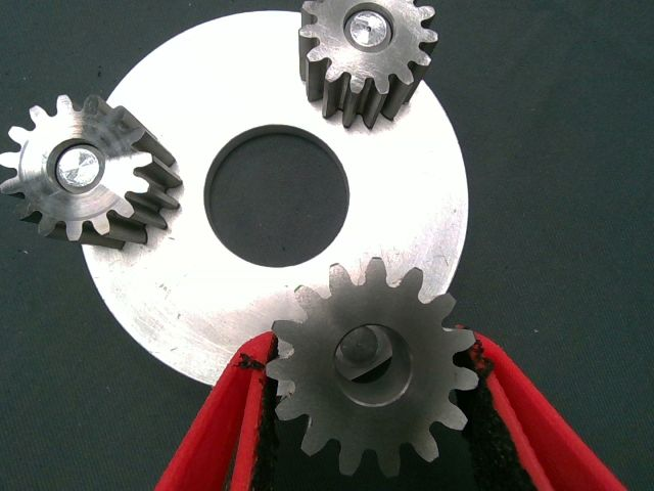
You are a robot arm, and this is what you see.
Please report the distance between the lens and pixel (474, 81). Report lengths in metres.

Approximately 0.16 metres.

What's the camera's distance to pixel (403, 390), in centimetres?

Approximately 8 centimetres.

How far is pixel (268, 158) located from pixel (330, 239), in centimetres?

Somewhere around 4 centimetres.

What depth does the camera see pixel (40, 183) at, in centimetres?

The depth is 11 centimetres.

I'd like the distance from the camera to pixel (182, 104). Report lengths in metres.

I'd estimate 0.14 metres.

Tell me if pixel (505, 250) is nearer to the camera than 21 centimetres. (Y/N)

Y

